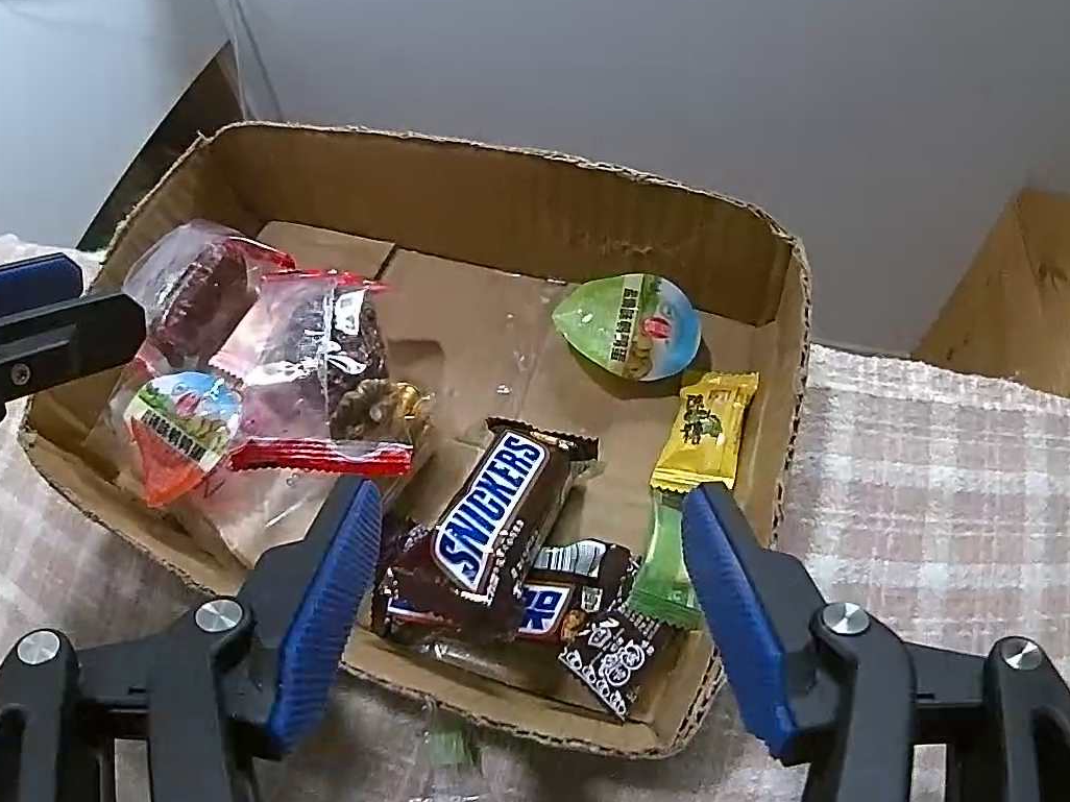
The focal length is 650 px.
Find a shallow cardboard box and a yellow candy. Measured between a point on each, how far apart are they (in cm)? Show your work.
Shallow cardboard box: at (471, 235), depth: about 26.0 cm
Yellow candy: at (704, 442), depth: about 20.7 cm
Offset in the image plane: about 11.1 cm
Depth offset = 26.0 - 20.7 = 5.3 cm
Total distance = sqrt(offset in the image plane^2 + depth offset^2) = sqrt(11.1^2 + 5.3^2) = 12.3 cm
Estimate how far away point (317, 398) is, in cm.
18.1
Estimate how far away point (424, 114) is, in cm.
73.4
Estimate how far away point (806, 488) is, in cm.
20.9
